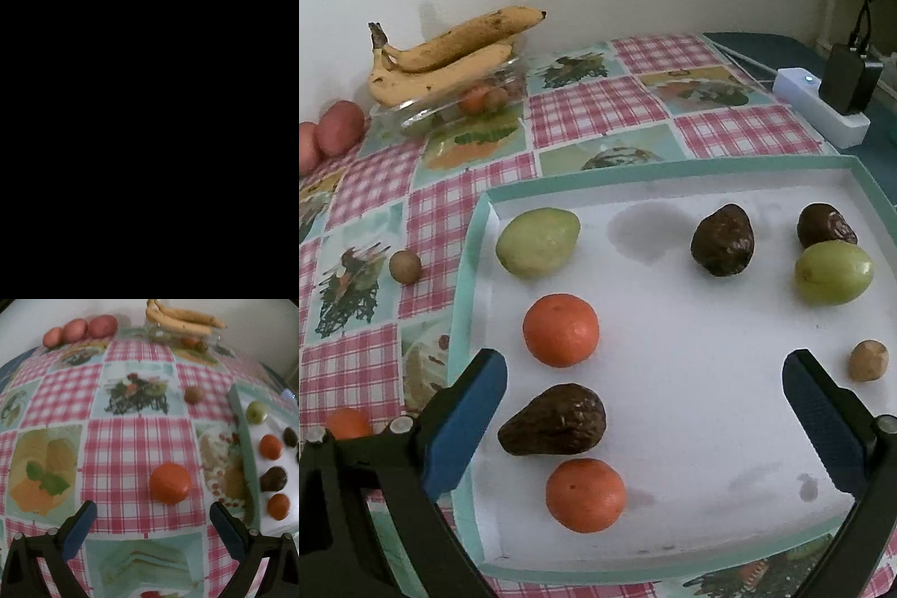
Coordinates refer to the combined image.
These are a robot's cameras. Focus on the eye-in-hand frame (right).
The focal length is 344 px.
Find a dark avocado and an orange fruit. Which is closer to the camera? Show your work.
Dark avocado: pixel (555, 423), depth ~ 13.6 cm
Orange fruit: pixel (562, 330), depth ~ 15.9 cm
Compare the depths: 13.6 < 15.9
Answer: dark avocado
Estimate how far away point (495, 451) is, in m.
0.15
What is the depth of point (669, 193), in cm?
24.6
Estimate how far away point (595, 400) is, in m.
0.15
